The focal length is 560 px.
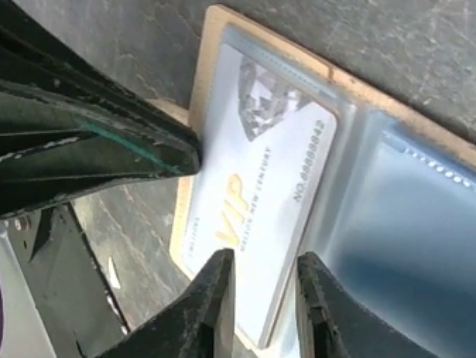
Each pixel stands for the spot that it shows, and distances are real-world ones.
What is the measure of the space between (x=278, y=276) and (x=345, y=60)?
0.229 feet

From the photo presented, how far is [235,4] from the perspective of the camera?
177mm

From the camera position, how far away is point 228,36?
17.7 cm

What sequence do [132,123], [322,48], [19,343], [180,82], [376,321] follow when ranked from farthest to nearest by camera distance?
[19,343] > [180,82] > [132,123] > [322,48] > [376,321]

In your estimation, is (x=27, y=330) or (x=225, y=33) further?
(x=27, y=330)

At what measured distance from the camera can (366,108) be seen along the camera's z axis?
0.137 metres

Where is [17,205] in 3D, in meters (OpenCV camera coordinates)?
(-0.074, 0.009, 0.191)

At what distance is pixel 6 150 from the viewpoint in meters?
0.176

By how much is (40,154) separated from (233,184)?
0.064 metres

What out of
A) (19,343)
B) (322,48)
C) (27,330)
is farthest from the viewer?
(19,343)

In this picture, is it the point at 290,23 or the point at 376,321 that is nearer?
the point at 376,321

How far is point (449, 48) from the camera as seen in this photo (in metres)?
0.120

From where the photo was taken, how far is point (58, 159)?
0.611 feet

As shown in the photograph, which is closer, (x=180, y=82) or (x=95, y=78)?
(x=95, y=78)

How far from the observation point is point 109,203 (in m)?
0.281

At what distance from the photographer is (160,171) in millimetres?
191

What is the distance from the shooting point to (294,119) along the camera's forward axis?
155mm

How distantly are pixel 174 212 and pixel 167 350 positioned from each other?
0.148m

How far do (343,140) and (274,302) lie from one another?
62 mm

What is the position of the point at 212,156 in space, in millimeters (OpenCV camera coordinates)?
(-8, -8, 189)

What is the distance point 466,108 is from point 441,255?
0.114ft

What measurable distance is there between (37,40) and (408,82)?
0.108 m

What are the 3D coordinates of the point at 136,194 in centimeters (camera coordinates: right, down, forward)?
(-4.6, 0.7, 25.5)
